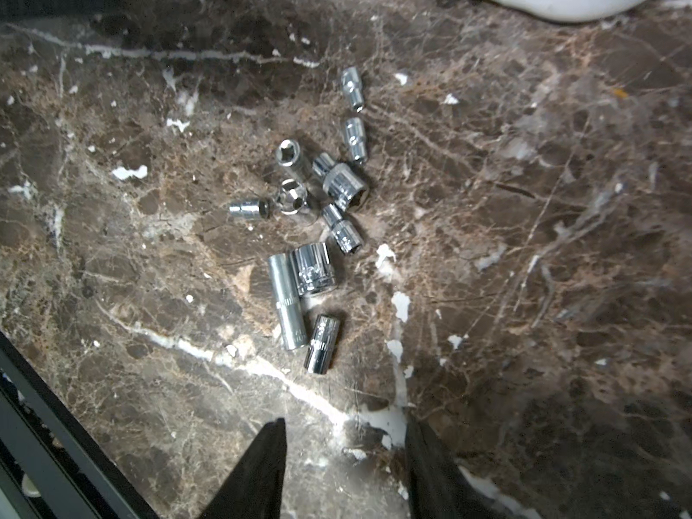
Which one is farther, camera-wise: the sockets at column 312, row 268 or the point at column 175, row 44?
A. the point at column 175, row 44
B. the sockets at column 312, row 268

A. the point at column 175, row 44

